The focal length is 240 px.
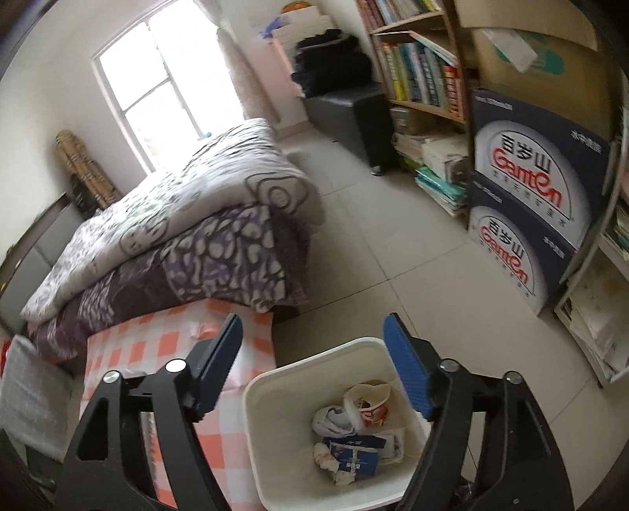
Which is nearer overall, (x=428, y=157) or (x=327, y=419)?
(x=327, y=419)

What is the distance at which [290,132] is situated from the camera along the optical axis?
2119 millimetres

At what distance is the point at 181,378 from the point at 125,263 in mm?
687

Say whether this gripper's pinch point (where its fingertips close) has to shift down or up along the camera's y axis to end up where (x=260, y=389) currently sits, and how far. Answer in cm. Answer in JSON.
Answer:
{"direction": "down", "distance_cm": 15.3}

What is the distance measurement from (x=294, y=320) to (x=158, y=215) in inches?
18.75

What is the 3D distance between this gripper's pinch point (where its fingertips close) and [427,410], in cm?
7.8

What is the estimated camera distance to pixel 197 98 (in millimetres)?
1790

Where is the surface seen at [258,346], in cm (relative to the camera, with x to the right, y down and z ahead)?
(-10.2, 16.3, 41.2)

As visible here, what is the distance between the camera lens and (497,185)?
0.446 m

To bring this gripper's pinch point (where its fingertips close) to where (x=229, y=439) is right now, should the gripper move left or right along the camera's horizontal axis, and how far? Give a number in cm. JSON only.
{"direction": "left", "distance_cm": 11.8}

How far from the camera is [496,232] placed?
508 millimetres

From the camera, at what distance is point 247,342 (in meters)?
0.408

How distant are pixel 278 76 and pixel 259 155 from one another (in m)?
1.813

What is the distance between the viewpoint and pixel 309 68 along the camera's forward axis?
1.168 m

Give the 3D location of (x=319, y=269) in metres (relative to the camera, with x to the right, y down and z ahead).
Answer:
(0.016, 0.038, 0.786)

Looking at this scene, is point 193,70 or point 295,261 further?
point 193,70

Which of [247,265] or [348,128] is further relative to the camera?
[348,128]

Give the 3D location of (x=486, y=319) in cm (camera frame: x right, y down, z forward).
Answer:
(42.4, 15.4, 47.6)

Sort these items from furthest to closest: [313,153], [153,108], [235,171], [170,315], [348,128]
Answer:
[153,108] > [313,153] > [348,128] > [235,171] > [170,315]

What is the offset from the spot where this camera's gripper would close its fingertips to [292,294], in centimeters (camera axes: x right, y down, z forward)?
(-4.9, 4.1, 37.7)

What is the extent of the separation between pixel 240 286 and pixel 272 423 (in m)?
0.271

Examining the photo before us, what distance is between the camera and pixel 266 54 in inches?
62.37

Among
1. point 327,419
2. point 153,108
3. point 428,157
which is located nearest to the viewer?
point 327,419

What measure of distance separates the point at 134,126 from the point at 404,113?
8.484 feet

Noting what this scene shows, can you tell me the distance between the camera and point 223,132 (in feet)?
4.452

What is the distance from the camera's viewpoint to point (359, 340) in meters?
0.300

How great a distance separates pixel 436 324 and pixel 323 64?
149.9cm
